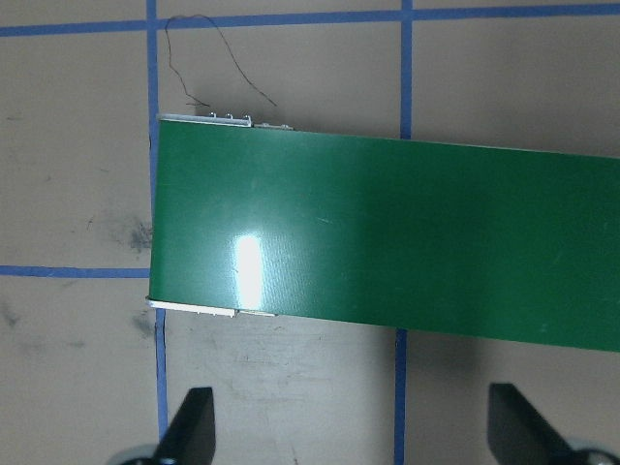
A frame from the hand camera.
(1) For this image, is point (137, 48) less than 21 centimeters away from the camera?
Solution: no
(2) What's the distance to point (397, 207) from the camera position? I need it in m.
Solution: 0.358 meters
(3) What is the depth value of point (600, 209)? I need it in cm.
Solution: 34.5 centimeters
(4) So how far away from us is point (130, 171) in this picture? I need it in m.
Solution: 0.447 meters
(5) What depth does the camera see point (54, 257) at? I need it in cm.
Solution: 46.2 centimeters
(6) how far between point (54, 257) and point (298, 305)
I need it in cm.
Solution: 27.5 centimeters
